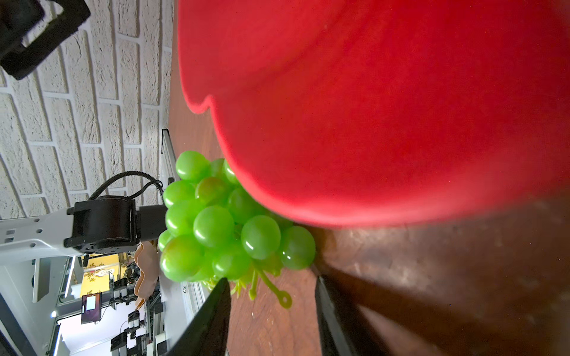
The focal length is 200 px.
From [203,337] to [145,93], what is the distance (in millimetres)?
640

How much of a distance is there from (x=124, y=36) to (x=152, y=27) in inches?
2.60

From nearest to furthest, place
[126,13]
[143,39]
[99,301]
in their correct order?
[126,13]
[143,39]
[99,301]

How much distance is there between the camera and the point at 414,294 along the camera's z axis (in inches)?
2.55

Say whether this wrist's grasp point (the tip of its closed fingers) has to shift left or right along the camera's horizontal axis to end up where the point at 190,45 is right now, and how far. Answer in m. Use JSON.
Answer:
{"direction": "left", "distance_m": 0.039}

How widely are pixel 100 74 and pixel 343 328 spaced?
66.4cm

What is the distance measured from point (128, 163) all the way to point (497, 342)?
76.9 cm

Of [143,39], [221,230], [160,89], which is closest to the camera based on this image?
[221,230]

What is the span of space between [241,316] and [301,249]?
12.4 centimetres

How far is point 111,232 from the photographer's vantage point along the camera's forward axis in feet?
1.058

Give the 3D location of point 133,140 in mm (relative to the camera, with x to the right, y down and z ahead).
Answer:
(-416, -92, 596)

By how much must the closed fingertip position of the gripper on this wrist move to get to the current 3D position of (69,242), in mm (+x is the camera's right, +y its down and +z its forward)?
(-308, 49, 209)

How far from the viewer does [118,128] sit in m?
0.561

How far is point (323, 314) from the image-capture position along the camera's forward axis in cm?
8.6

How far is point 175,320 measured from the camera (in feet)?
1.565

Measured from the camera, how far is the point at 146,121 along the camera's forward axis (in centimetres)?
58.7

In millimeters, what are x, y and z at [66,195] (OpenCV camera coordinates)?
(-609, 62, 590)

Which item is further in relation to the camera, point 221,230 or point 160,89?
point 160,89

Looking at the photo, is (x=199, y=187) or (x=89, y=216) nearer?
(x=199, y=187)

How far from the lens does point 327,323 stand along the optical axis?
0.274 feet

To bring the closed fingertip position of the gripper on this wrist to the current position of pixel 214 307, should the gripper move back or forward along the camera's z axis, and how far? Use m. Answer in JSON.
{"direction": "back", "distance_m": 0.022}

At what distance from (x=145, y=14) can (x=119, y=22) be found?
0.192 feet

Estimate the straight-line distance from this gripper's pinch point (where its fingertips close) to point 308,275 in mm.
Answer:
22

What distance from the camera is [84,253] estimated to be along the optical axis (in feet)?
1.082

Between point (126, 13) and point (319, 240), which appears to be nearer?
point (319, 240)

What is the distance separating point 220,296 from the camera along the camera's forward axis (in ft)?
0.254

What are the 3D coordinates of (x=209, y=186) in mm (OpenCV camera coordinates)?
(-33, 6, 105)
